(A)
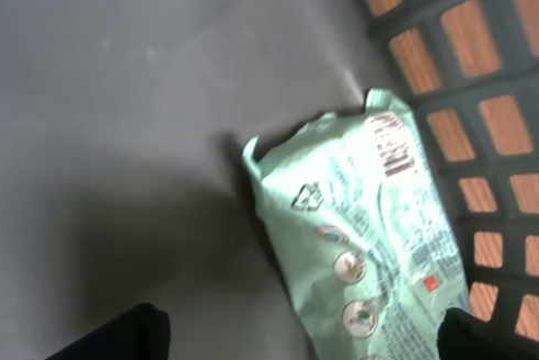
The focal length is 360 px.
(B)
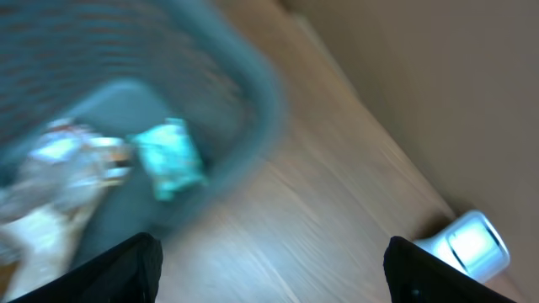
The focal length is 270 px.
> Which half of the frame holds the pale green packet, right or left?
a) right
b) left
b
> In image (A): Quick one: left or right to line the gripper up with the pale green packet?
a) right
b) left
a
